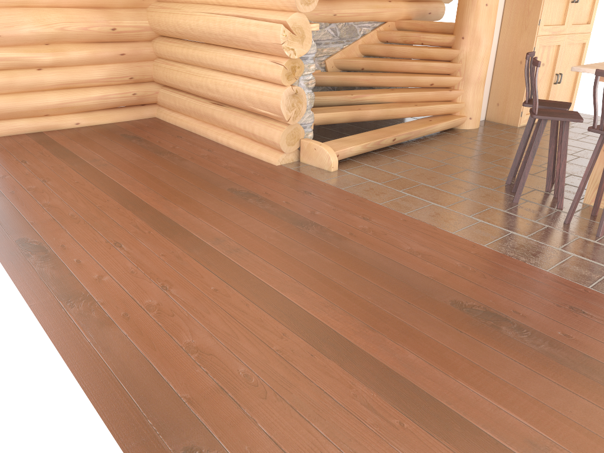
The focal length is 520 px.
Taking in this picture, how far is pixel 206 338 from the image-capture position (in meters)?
2.99

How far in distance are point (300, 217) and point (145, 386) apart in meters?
2.31

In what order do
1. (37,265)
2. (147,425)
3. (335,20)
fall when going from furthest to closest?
(335,20) > (37,265) > (147,425)

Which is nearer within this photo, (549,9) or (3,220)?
(3,220)

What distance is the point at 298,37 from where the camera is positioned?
5496 millimetres

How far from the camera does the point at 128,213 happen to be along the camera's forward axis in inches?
182

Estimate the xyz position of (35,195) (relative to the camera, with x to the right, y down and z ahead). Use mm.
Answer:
(-2520, -293, 4950)

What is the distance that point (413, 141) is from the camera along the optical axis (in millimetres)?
7115

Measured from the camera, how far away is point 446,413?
2.50m

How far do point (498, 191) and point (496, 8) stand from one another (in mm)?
3398

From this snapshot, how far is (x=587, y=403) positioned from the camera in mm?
2583

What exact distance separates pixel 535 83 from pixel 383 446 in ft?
11.9

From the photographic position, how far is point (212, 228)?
436 centimetres

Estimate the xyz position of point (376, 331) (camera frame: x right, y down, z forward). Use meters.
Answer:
(0.44, 0.62, 3.09)

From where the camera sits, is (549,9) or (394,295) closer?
(394,295)

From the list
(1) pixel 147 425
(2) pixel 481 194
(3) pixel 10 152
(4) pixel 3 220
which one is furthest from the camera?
(3) pixel 10 152

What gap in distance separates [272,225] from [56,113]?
4.42 metres

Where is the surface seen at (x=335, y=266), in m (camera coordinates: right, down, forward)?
(0.24, 0.29, 3.81)

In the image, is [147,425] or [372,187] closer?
[147,425]

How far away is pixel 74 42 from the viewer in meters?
7.05

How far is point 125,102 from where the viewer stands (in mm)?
7698

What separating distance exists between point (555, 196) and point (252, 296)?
136 inches

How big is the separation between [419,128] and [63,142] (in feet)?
15.1
